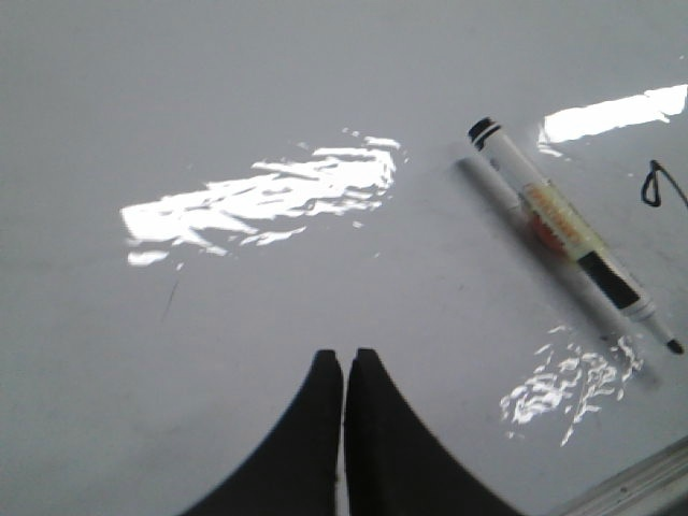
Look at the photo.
Give the depth of point (105, 387) relative to the camera.
1) 0.195 metres 2) 0.096 metres
-> 1) 0.195 metres
So how far is point (105, 387) from point (462, 311)?
1) 0.088 metres 2) 0.051 metres 3) 0.151 metres
-> 3) 0.151 metres
Depth reading at point (462, 311)?
1) 0.162 metres 2) 0.245 metres
-> 2) 0.245 metres
Point (200, 37) and point (325, 485): which is further from the camera?
1) point (200, 37) 2) point (325, 485)
-> 1) point (200, 37)
i need the depth for point (420, 96)
1) 0.298 metres 2) 0.579 metres 3) 1.126 metres
-> 1) 0.298 metres
Work out how far point (325, 485) is from point (200, 37).
1) 0.173 metres 2) 0.256 metres 3) 0.117 metres 4) 0.079 metres
-> 2) 0.256 metres
what depth is point (649, 331) at
1) 0.515 metres 2) 0.269 metres
-> 2) 0.269 metres
